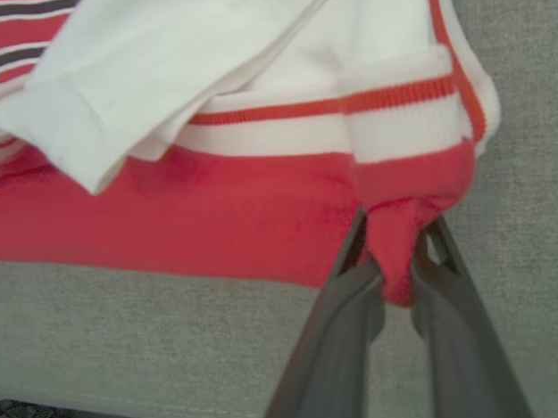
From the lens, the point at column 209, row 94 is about 14.3 cm away.
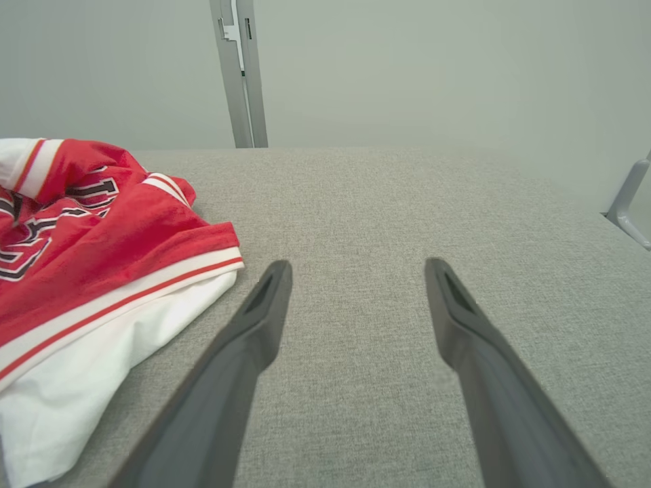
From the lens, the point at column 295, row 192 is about 34.3 cm away.
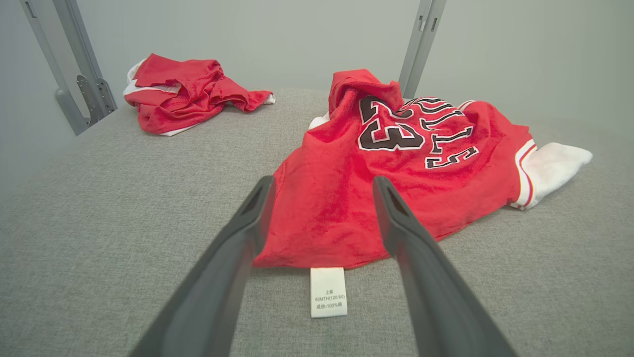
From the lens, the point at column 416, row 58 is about 72.6 cm away.
